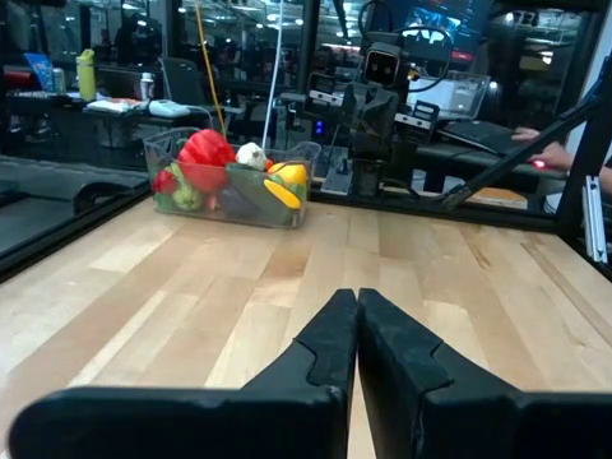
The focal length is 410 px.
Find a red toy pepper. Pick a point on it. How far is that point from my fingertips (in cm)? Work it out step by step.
Where the fingertips would meet: at (358, 306), depth ≈ 11.0 cm
Red toy pepper: at (207, 151), depth ≈ 61.0 cm
Forward = object depth - fingertip depth = 61.0 - 11.0 = 50.0 cm
Right of the fingertips ≈ -17.7 cm
Down from the fingertips ≈ -14.2 cm
Distance = sqrt(forward^2 + right^2 + down^2) = sqrt(50.0^2 + (-17.7)^2 + (-14.2)^2) = 54.9 cm
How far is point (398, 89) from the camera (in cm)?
58.2
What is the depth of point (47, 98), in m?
1.967
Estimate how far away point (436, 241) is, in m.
0.634
